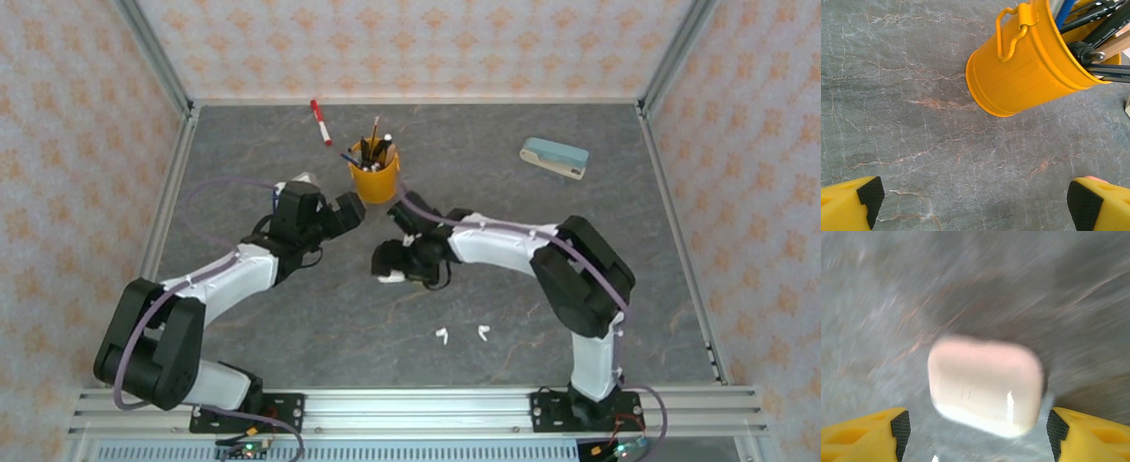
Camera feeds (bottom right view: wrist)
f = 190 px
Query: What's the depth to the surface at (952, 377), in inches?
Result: 4in
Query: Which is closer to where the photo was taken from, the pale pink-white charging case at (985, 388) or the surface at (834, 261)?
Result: The pale pink-white charging case at (985, 388)
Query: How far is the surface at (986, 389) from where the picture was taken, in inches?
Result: 4in
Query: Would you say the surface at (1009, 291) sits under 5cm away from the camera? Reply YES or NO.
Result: NO
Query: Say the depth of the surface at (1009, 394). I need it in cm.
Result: 9cm
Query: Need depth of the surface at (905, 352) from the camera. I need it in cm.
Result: 13cm
